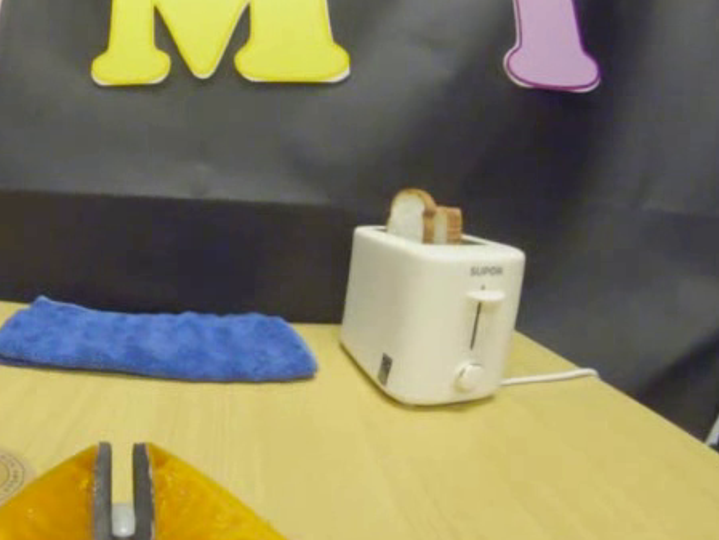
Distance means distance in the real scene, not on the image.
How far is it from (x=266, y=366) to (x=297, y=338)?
0.079 m

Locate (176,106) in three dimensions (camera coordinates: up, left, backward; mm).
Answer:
(251, 235, -623)

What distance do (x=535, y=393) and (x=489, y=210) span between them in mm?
287

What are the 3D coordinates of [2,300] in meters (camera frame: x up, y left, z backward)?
(-0.063, 0.521, -0.622)

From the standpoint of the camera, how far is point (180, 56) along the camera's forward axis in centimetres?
61.6

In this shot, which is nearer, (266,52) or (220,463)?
(220,463)

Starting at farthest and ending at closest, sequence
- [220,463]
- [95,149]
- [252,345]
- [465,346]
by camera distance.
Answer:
[95,149], [252,345], [465,346], [220,463]

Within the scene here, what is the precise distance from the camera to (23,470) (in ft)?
0.856

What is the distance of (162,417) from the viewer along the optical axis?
15.60 inches

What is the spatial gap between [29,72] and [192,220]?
36.2 cm

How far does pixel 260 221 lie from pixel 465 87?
34.7 cm

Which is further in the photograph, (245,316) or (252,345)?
(245,316)

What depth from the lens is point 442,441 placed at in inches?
16.52

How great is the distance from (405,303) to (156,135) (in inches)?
16.39

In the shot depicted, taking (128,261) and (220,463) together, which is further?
(128,261)

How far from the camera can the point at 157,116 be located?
620 mm

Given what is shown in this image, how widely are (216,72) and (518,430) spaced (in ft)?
1.981

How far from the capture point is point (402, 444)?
16.19 inches

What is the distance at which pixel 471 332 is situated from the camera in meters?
0.468

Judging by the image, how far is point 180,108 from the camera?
623mm

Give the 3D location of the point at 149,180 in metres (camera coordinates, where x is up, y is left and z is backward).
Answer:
(0.136, 0.274, -0.624)

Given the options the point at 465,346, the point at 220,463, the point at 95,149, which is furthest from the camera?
the point at 95,149

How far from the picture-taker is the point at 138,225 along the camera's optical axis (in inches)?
24.89
